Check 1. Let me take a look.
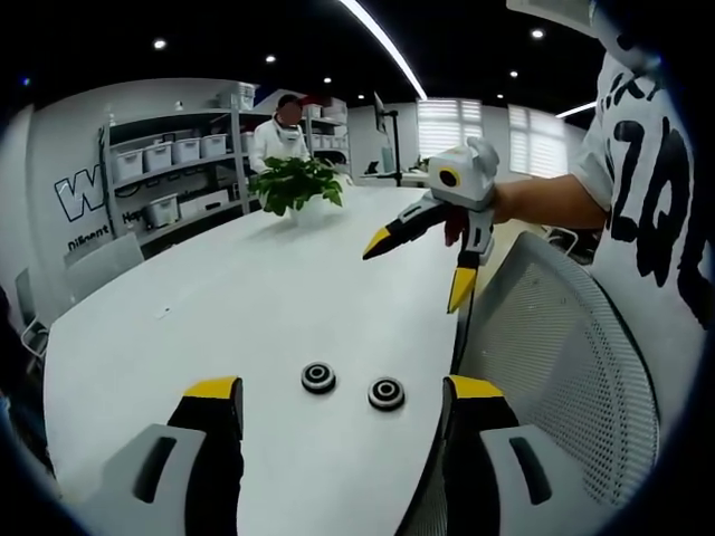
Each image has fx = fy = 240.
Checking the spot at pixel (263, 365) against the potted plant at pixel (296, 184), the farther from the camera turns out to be the potted plant at pixel (296, 184).
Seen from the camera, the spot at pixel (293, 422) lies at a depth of 9.0 inches.
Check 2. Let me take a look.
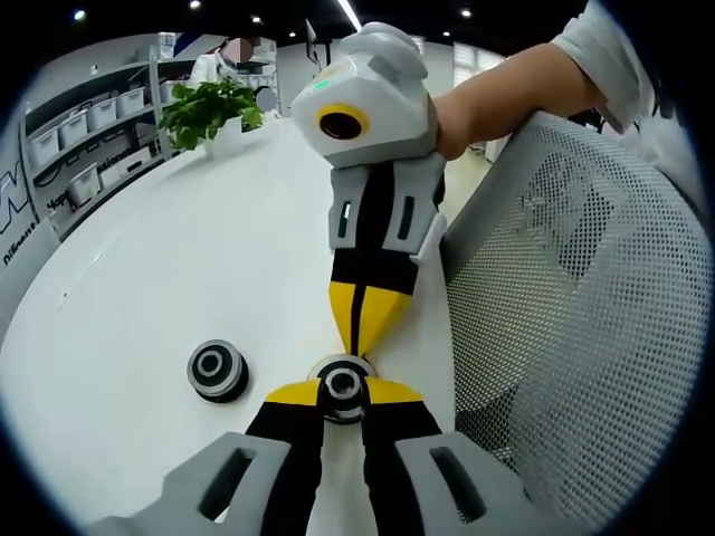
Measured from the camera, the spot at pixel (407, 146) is 4.6 inches away.
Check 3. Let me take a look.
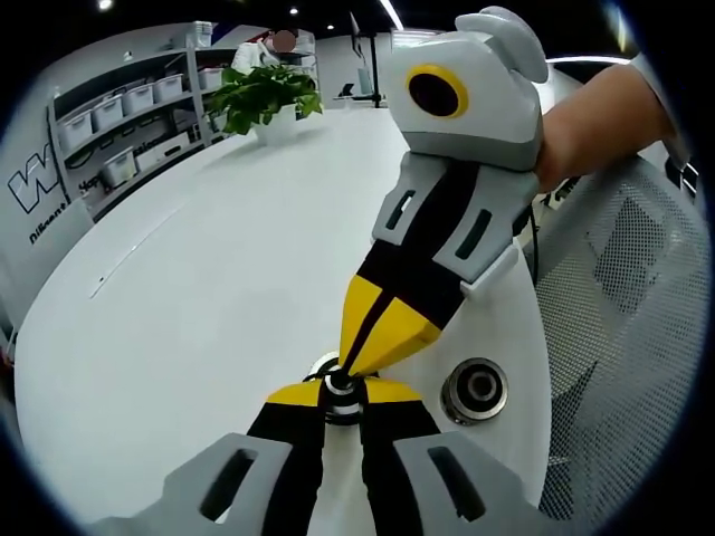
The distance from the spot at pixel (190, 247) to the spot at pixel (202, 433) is 9.5 inches.
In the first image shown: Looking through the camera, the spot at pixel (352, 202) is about 52.9 inches away.
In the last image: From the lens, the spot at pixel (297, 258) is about 9.2 inches away.
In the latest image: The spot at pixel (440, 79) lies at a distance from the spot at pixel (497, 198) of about 2.3 inches.
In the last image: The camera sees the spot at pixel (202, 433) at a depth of 4.2 inches.
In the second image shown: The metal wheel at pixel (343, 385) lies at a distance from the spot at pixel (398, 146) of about 5.5 inches.
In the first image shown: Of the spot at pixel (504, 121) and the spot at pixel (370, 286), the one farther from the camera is the spot at pixel (504, 121).
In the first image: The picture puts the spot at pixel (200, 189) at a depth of 94.7 inches.
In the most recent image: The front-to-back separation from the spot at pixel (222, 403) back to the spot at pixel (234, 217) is 7.2 inches.
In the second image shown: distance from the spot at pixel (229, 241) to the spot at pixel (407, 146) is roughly 9.0 inches
